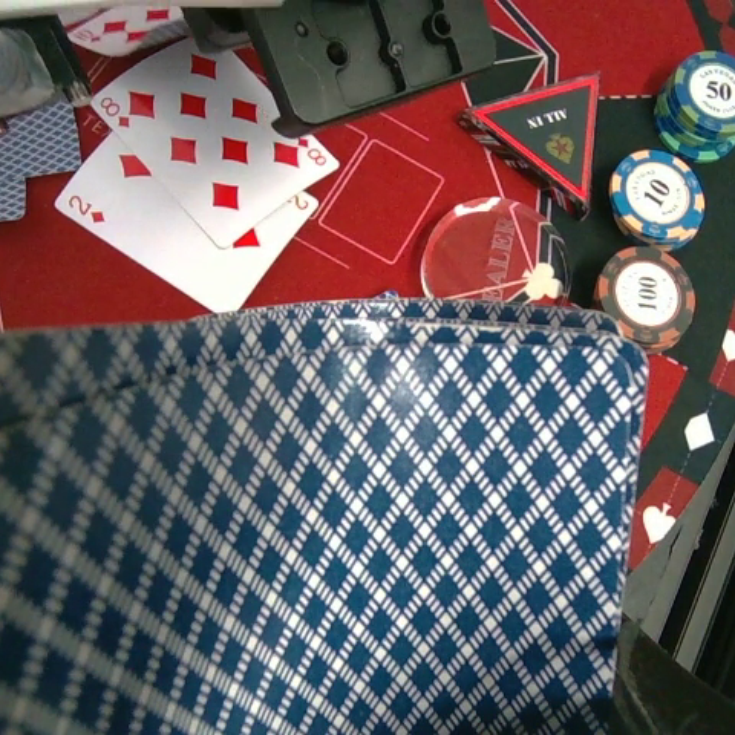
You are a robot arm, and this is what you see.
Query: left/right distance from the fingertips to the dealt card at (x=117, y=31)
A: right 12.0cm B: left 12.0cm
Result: B
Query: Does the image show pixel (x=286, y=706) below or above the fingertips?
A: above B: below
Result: B
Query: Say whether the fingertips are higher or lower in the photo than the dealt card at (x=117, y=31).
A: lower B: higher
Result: A
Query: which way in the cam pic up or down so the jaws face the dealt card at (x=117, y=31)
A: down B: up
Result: B
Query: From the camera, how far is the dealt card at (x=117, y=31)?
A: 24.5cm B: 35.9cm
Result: A
